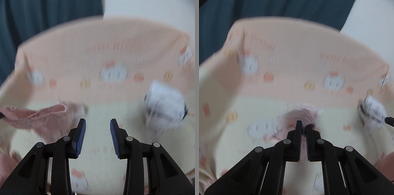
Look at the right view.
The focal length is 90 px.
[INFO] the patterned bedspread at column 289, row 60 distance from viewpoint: 0.530 metres
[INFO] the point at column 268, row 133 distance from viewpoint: 0.358 metres
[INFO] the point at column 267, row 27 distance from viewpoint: 0.390 metres
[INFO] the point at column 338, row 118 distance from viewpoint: 0.479 metres
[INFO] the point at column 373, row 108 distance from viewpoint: 0.415 metres
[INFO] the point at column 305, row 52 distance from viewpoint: 0.506 metres
